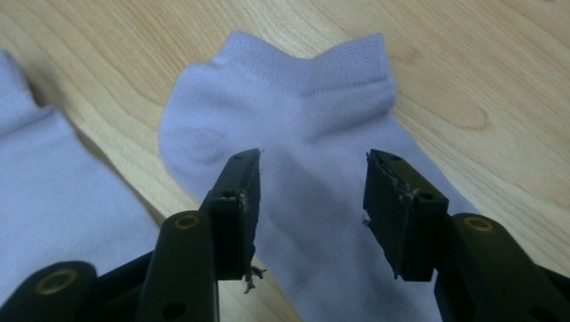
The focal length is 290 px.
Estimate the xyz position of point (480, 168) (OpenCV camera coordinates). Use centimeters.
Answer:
(8.3, 0.3, 12.4)

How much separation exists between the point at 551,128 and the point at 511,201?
3.7cm

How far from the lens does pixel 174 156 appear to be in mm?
127

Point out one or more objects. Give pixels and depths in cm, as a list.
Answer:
- sock [303,101]: 12.6 cm

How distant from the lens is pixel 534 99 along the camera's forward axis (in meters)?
0.126

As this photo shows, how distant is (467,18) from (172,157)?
14.5cm

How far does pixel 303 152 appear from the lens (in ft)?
0.411

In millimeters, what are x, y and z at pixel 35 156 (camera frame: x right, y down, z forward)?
(-108, -2, 125)

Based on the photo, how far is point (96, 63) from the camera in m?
0.133

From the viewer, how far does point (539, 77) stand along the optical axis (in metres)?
0.127

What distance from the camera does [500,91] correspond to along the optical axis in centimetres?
12.7

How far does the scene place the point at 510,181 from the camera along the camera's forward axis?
123 millimetres

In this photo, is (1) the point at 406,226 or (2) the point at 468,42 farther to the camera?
(2) the point at 468,42

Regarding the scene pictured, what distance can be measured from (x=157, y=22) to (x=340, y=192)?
11.3 cm

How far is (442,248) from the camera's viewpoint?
69 mm

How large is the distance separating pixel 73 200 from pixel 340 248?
0.115 m

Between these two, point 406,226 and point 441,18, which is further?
point 441,18
